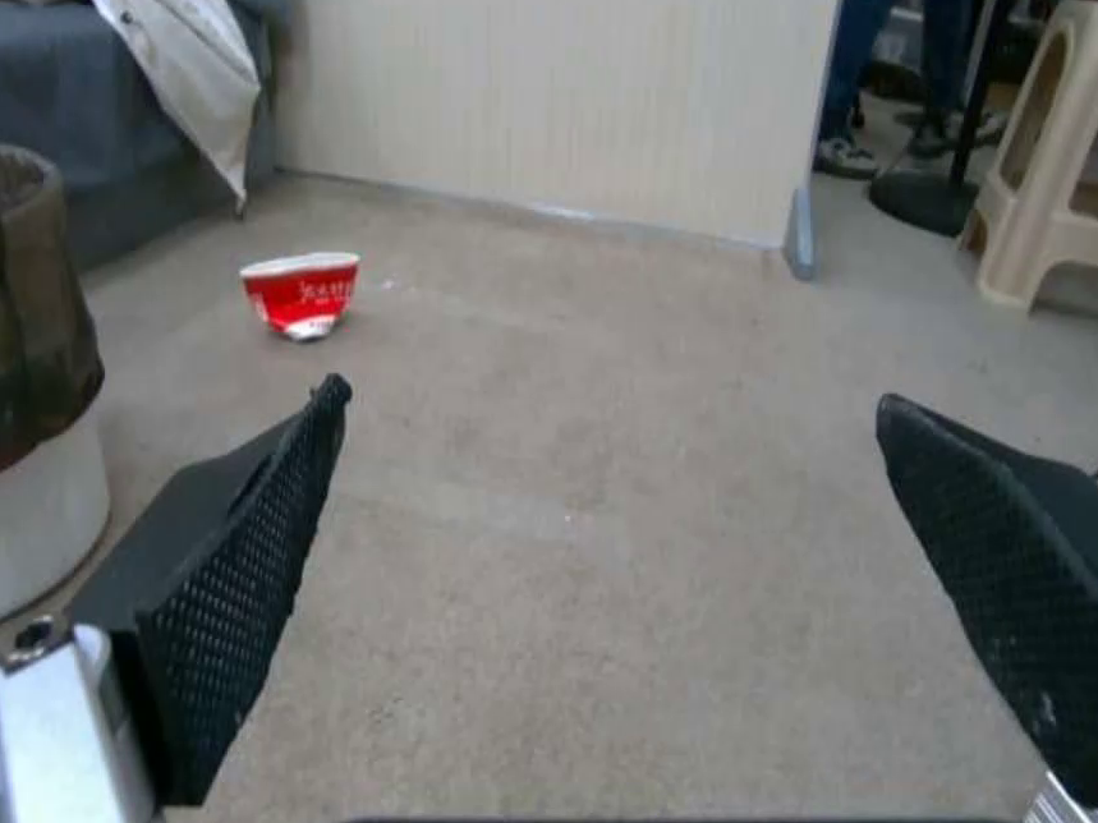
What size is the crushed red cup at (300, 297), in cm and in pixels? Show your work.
Physical size ≈ 13.2 cm
Opposite edges: (253, 305), (351, 290)
Apparent size = √((351 − 253)² + (305 − 290)²) = 99 px
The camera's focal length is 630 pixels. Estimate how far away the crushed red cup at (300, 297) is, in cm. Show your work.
Distance from the camera = focal length × physical size / apparent size = 630 × 13.2 / 99 = 84.0 cm
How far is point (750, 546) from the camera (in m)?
0.638
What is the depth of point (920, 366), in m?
0.975
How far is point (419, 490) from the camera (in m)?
0.673
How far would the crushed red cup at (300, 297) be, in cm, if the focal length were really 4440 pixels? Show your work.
Distance from the camera = focal length × physical size / apparent size = 4440 × 13.2 / 99 = 592.0 cm
